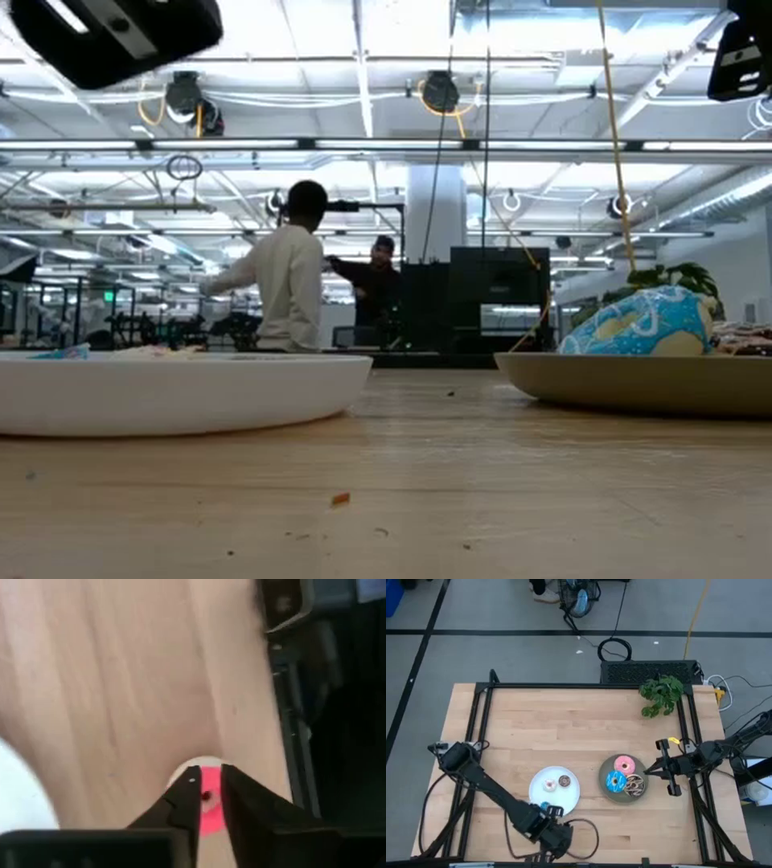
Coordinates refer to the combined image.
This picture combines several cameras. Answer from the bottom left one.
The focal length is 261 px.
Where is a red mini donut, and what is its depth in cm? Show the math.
Location: (207, 810)
Edges: (212, 766), (212, 833)
Apparent span = 833 - 766 = 67 px
Real span ~ 4.6 cm
Distance = focal length * real span / apparent span = 261 * 4.6 / 67 = 17.9 cm
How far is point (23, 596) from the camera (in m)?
0.158
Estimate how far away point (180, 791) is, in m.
0.079
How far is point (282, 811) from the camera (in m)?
0.066
